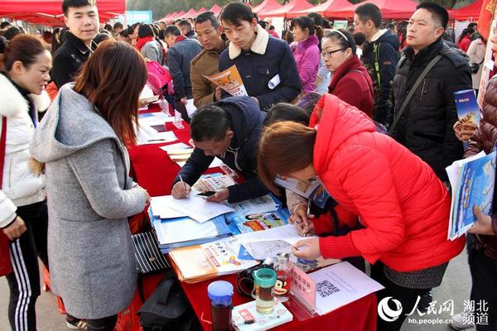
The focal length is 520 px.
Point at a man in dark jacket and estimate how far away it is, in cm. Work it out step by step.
Location: (225, 144)
Endpoints: (210, 200), (238, 97)
Size in pixels = √((238 - 210)² + (200 - 97)²) = 107 px
Physical size ≈ 49.4 cm
Depth = focal length × physical size / size in pixels = 520 × 49.4 / 107 = 240.1 cm
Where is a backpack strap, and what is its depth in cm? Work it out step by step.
Location: (412, 92)
Endpoints: (388, 132), (439, 54)
Size in pixels = √((439 - 388)² + (132 - 54)²) = 93 px
Physical size ≈ 52.3 cm
Depth = focal length × physical size / size in pixels = 520 × 52.3 / 93 = 292.4 cm
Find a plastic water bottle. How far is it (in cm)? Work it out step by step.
Location: (282, 277)
Endpoints: (282, 254), (282, 301)
Size in pixels = 301 - 254 = 47 px
Physical size ≈ 16.2 cm
Depth = focal length × physical size / size in pixels = 520 × 16.2 / 47 = 179.2 cm
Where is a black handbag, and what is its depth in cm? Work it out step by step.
Location: (148, 253)
Endpoints: (140, 233), (156, 271)
Size in pixels = √((156 - 140)² + (271 - 233)²) = 41 px
Physical size ≈ 17.4 cm
Depth = focal length × physical size / size in pixels = 520 × 17.4 / 41 = 220.7 cm
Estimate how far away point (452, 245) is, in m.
1.90
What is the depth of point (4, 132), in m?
2.16
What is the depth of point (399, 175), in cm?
177.0
